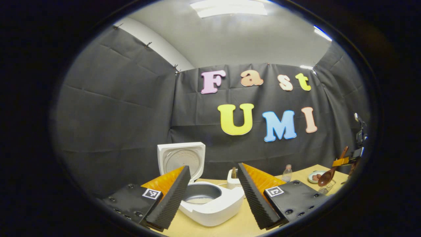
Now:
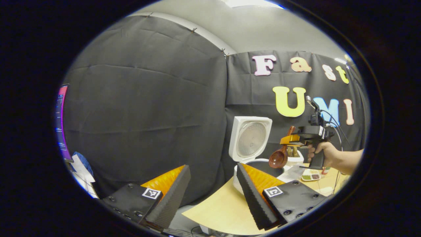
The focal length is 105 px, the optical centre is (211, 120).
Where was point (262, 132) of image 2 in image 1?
[194, 157]
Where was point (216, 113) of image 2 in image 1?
[160, 135]
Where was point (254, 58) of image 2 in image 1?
[203, 74]
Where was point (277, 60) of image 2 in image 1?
[226, 76]
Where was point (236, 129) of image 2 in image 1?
[160, 158]
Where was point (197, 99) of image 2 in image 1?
[138, 122]
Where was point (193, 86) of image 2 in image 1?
[135, 108]
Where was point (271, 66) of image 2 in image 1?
[219, 83]
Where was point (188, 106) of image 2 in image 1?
[129, 129]
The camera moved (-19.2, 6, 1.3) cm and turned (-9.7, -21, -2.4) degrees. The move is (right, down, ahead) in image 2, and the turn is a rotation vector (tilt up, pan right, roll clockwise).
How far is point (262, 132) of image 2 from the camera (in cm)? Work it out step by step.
Same point in image 1: (194, 157)
Lens distortion: too large to triangulate
Depth ~ 55.5 cm
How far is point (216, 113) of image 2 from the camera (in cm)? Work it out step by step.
Same point in image 1: (160, 135)
Lens distortion: too large to triangulate
Depth ~ 108.9 cm
